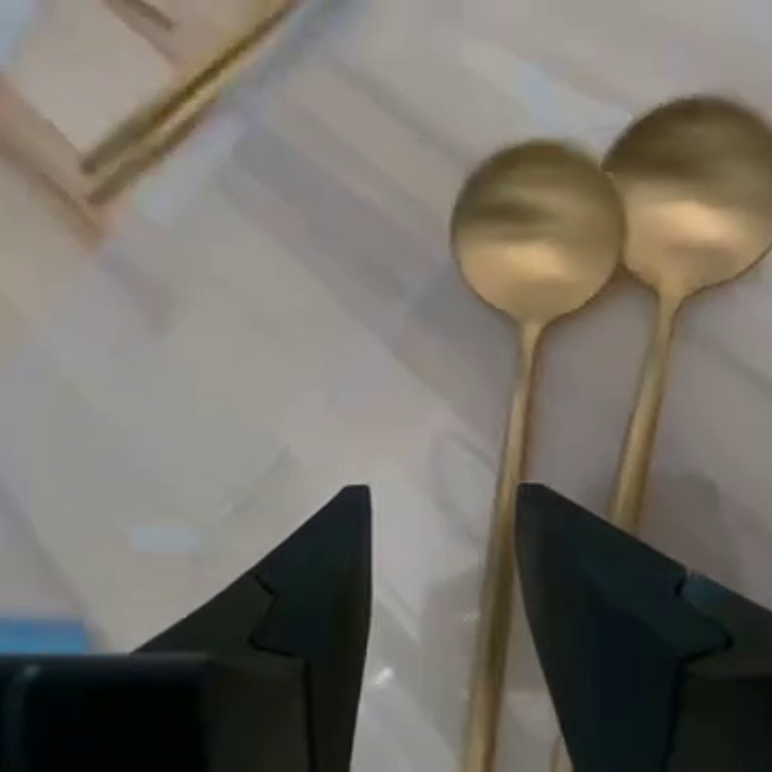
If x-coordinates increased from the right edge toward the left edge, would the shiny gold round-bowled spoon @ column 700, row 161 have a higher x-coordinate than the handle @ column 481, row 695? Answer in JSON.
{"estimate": "no"}
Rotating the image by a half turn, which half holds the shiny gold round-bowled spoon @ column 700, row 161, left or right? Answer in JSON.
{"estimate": "left"}
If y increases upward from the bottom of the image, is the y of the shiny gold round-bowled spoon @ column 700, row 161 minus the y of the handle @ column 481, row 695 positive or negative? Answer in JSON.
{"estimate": "positive"}
